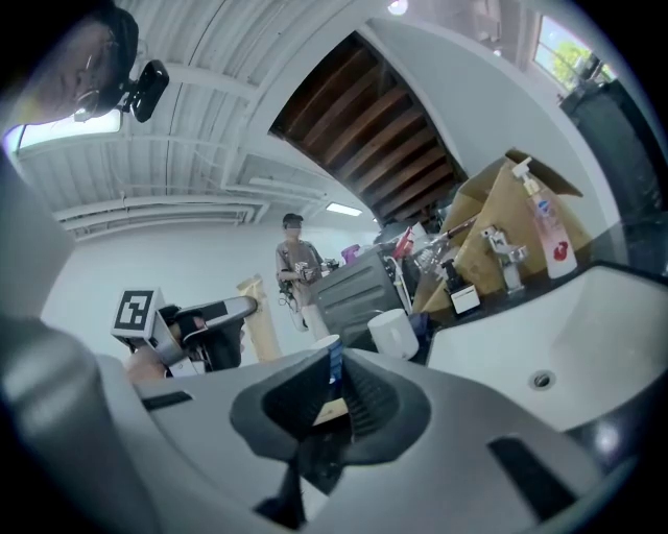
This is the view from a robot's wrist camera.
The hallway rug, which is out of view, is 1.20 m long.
Does the cup at pixel 323,342 appear deeper in the image than point 230,192? Answer yes or no.
Answer:
No
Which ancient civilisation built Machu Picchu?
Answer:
Machu Picchu was built by the Inca.
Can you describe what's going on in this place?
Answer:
A gripper is being used beside a sink in a bright room with a high white ceiling, with a second hand-held gripper nearby. A cardboard box, bottles and other items are crowded around the sink, and a person in a cap stands in the background.
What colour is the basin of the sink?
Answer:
The basin is white.
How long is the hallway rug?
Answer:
1.20 m
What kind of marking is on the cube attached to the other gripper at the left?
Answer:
It has a blocky black-and-white square marker, like a printed tracking code.
